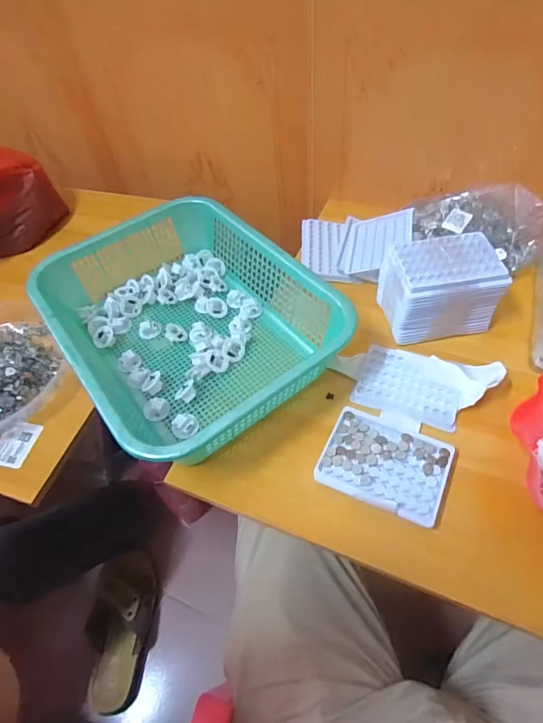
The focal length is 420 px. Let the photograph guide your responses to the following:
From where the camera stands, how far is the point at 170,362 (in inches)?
23.30

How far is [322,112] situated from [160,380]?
514 mm

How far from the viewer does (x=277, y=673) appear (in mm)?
417

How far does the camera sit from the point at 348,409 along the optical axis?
20.09 inches

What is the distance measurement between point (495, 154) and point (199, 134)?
533 mm

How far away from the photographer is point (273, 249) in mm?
575

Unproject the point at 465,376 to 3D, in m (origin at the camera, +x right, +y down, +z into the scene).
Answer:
(0.245, 0.019, 0.532)

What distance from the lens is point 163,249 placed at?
692 millimetres

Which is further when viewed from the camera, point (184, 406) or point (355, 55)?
point (355, 55)

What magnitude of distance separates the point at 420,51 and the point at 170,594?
105.9 centimetres

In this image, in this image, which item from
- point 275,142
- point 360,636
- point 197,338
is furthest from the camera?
point 275,142

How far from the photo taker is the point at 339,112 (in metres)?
0.685

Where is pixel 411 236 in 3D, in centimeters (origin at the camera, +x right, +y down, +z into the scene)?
(21.6, -19.3, 64.8)

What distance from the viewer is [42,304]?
54.9 centimetres

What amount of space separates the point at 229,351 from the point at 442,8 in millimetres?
525

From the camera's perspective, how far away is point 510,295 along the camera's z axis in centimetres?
62.5

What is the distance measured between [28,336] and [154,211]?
27.6cm

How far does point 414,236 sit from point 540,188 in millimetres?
202

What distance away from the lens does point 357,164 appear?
2.428 feet

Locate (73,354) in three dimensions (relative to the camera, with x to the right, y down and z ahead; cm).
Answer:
(-22.7, -0.8, 48.3)

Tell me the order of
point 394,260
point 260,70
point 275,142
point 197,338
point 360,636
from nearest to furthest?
1. point 360,636
2. point 394,260
3. point 197,338
4. point 260,70
5. point 275,142

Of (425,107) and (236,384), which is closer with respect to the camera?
(236,384)

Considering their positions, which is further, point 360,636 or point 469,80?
point 469,80
